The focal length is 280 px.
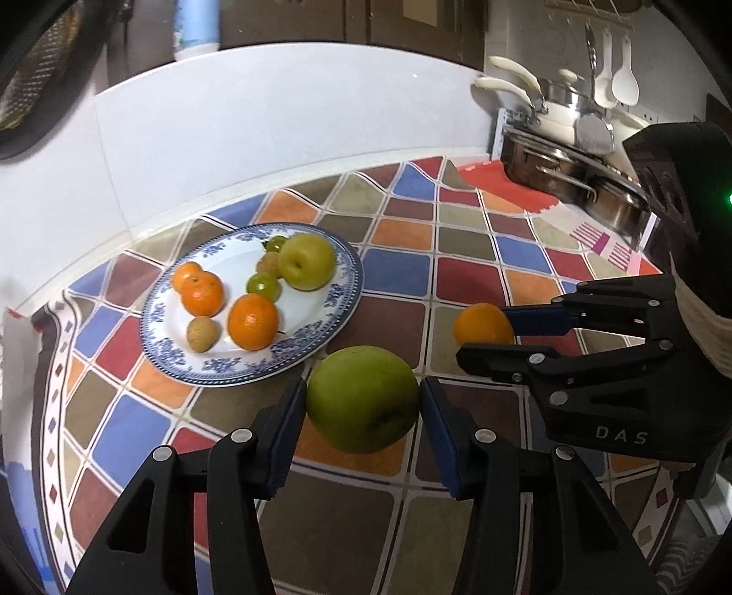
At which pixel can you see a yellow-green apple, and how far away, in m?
(307, 261), 0.221 m

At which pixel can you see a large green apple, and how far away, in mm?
[363,398], 101 mm

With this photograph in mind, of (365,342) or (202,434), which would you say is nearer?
(202,434)

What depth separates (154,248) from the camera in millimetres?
267

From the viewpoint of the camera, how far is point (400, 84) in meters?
0.346

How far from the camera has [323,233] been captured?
299 millimetres

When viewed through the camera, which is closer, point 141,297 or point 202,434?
point 202,434

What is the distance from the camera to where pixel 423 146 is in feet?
1.498

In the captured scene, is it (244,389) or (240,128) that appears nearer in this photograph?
(244,389)

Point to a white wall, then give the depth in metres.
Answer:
(275,128), 0.299 metres

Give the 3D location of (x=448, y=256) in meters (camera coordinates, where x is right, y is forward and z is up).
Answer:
(0.093, 0.294, 0.060)

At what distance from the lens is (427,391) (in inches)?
4.20

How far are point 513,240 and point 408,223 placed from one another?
14.3cm

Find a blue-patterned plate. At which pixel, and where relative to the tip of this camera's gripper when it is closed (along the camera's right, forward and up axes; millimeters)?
(339,293), offset (-19, 101, 49)

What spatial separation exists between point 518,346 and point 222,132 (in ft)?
1.208

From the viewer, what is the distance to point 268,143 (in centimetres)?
30.8

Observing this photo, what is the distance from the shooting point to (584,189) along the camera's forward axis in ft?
1.421

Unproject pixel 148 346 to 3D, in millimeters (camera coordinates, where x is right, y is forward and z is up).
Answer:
(-181, 185, -30)

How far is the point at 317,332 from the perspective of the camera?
0.657ft

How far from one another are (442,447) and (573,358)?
65 mm

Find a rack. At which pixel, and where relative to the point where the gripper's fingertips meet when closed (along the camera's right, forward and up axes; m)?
[501,131], offset (0.312, 0.353, 0.439)

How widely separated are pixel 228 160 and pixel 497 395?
381 mm
